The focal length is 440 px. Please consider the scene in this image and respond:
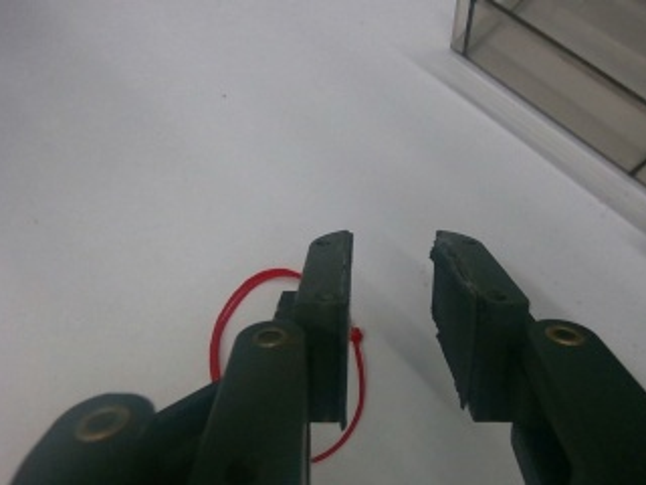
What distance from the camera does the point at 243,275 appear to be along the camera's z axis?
149 mm

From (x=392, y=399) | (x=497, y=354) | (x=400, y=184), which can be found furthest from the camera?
(x=400, y=184)

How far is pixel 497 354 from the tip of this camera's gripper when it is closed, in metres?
0.043

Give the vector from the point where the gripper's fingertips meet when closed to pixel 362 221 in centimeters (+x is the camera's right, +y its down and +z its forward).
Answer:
(-0.3, -1.4, 3.7)

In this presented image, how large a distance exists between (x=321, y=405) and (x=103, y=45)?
0.603ft

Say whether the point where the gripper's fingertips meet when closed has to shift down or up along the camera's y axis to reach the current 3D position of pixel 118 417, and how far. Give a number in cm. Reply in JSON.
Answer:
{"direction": "down", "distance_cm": 1.7}

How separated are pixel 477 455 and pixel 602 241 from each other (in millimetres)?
77

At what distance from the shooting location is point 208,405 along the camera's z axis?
2.61 inches

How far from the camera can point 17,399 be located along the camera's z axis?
5.82 inches

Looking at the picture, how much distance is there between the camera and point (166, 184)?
0.165 m

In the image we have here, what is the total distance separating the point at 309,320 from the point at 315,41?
0.450 feet

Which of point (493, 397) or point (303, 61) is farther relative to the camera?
point (303, 61)

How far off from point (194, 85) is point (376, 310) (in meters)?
0.114

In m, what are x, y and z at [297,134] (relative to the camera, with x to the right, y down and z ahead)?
(-0.009, -0.040, 0.163)

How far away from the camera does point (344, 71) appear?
0.168 m

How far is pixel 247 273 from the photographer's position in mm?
149

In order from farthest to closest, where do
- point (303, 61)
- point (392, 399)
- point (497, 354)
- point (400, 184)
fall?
point (303, 61) > point (400, 184) > point (392, 399) > point (497, 354)

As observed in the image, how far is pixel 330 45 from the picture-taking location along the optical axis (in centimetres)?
17.3

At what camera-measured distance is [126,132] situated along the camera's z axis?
174 mm

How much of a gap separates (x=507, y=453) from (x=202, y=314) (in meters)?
0.102

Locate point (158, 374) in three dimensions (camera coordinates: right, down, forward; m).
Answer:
(-0.052, 0.042, 0.143)

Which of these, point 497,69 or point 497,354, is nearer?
point 497,354

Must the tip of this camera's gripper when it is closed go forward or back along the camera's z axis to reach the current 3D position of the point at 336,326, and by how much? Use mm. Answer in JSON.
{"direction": "back", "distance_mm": 39}

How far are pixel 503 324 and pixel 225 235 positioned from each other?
107 mm

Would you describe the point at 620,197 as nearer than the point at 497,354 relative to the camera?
No

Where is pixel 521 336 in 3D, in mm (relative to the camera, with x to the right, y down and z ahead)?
(33, 15, 70)

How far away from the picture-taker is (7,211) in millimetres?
171
